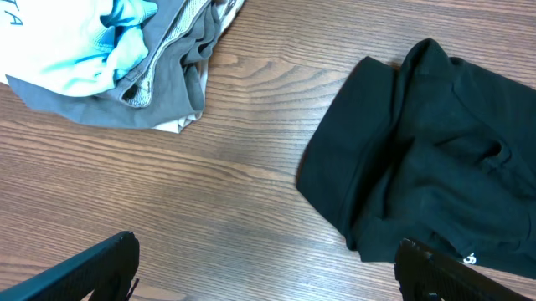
Does the TCP fall short of the shirt near (x=435, y=167) after 0.1 m along its heading? Yes or no?
Answer:
Yes
How far left or right should I steer the arm to line up with the shirt near (x=435, y=167) (meters)?
Answer:
0.150 right
